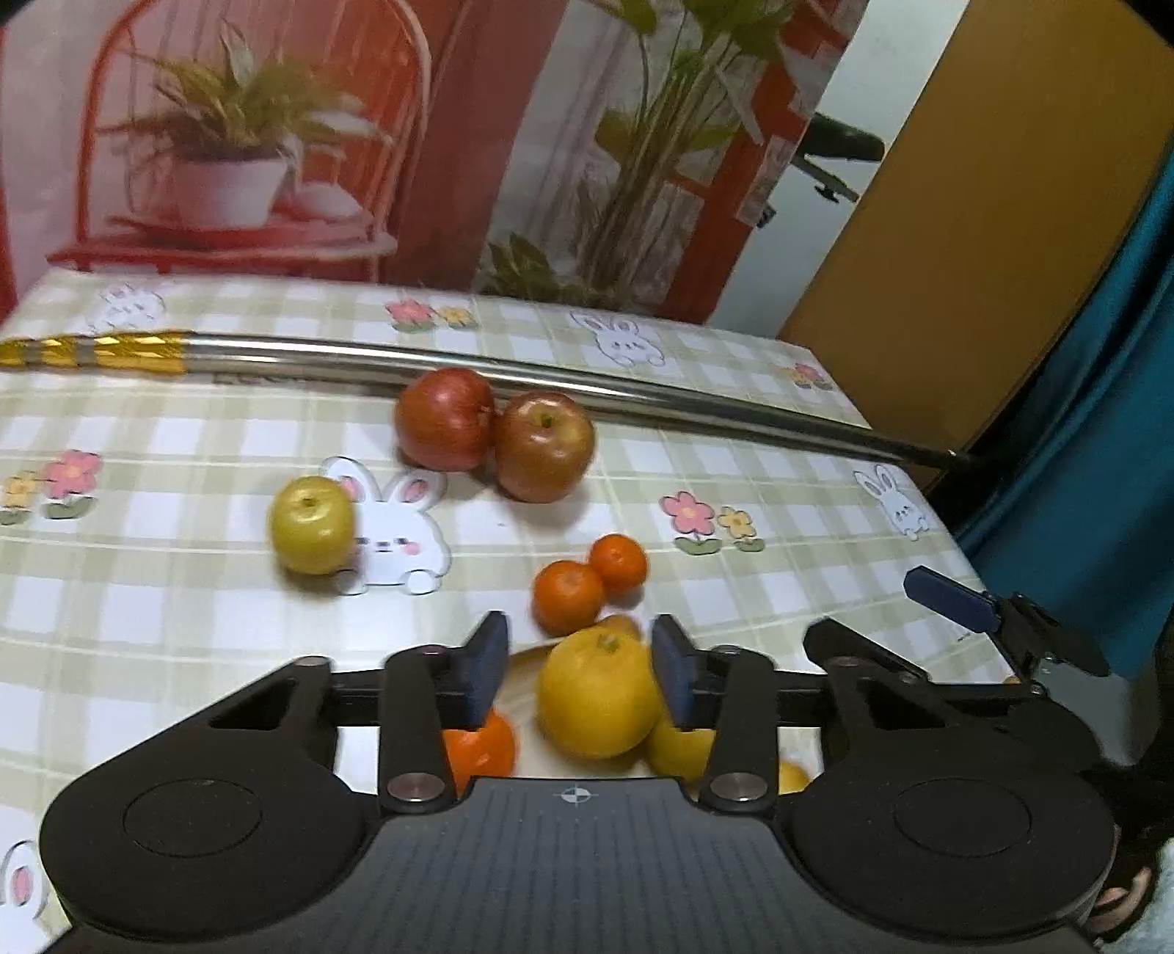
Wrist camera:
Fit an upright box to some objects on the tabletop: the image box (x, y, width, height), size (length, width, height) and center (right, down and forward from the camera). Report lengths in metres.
1. red apple: [394, 368, 100, 104], [0.053, 0.039, 0.056], [-0.083, -0.024, 0.299] m
2. red apple: [494, 391, 101, 112], [0.054, 0.045, 0.055], [-0.029, -0.010, 0.311] m

